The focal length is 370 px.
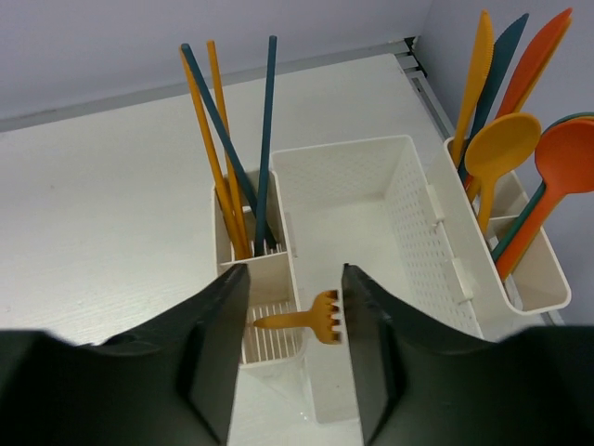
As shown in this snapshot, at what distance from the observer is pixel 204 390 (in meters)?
0.08

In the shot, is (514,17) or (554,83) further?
(514,17)

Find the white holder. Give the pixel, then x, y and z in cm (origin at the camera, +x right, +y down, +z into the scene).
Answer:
(409, 177), at (9.9, -3.7, 31.2)

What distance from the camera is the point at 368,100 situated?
0.45 metres

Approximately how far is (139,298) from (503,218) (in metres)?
0.31

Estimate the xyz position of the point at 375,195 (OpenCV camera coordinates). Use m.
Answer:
(0.084, -0.027, 0.375)

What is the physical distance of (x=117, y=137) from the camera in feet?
1.37

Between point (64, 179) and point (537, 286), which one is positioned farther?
point (64, 179)

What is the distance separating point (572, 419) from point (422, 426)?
1.46 inches

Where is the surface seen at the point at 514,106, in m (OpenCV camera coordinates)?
(0.144, -0.075, 0.236)

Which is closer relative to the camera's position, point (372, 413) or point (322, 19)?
point (372, 413)

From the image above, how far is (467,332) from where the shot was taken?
0.812 ft

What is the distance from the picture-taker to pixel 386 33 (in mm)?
495

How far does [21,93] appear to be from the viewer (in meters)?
0.42

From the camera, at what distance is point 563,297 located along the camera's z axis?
0.713 ft

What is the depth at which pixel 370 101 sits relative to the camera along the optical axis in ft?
1.46

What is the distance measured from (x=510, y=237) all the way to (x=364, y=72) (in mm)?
307

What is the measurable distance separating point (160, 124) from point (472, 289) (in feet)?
1.21
